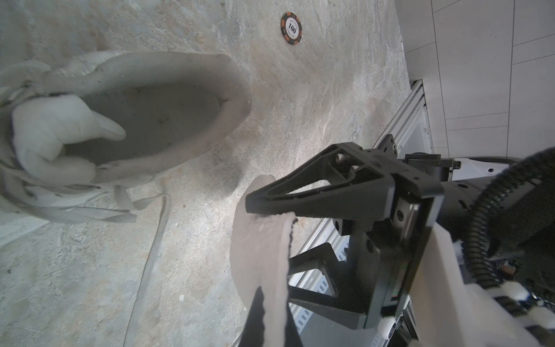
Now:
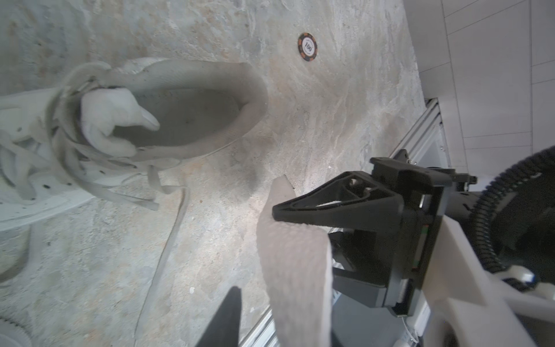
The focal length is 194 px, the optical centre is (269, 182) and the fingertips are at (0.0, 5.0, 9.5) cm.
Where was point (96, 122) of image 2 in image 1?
[34, 145]
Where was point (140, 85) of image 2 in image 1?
[93, 88]
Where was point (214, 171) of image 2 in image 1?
[196, 172]
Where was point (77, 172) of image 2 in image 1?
[25, 199]
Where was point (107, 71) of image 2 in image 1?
[46, 74]
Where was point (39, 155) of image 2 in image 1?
out of view
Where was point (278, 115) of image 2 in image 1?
[263, 106]
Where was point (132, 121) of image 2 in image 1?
[86, 135]
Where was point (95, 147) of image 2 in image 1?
[37, 177]
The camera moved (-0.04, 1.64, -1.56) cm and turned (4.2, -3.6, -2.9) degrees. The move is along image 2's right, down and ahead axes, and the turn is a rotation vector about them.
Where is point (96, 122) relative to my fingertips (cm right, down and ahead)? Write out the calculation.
Match in image 1: (34, 145)
Lens distortion: small
With the camera's turn undone = (34, 145) rotated by (-4.2, 3.6, 2.9) degrees = (66, 151)
Shift in x = 66 - 96 = -30 px
Pixels from centre = 66 - 269 = -203 px
Depth = (focal length × move right - pixels from centre × move ahead) / shift = (194 × (-0.04) - (-203) × (-1.56)) / (-30) = (-7.76 - 316.68) / (-30) = -324.44 / (-30) = 10.8 cm
Right of the camera ≈ -9.6 cm
Down from the camera ≈ -3.1 cm
Offset = (right, down, depth) - fingertips = (-9.6, -3.1, 10.8) - (0.0, 5.0, 9.5) = (-9.6, -8.1, 1.3) cm
Is that point where the fingertips would close? no
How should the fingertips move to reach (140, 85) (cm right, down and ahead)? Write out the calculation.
Match in image 1: (93, 88)
Lens distortion: small
With the camera's turn undone = (93, 88) rotated by (-4.2, 3.6, 2.9) degrees = (123, 102)
Shift in x = 123 - 140 = -17 px
Pixels from centre = 123 - 269 = -146 px
Depth = (focal length × move right - pixels from centre × move ahead) / shift = (194 × (-0.04) - (-146) × (-1.56)) / (-17) = (-7.76 - 227.76) / (-17) = -235.52 / (-17) = 13.9 cm
Right of the camera ≈ -9.2 cm
Down from the camera ≈ -6.5 cm
Offset = (right, down, depth) - fingertips = (-9.2, -6.5, 13.9) - (0.0, 5.0, 9.5) = (-9.2, -11.5, 4.4) cm
Is that point where the fingertips would close? no
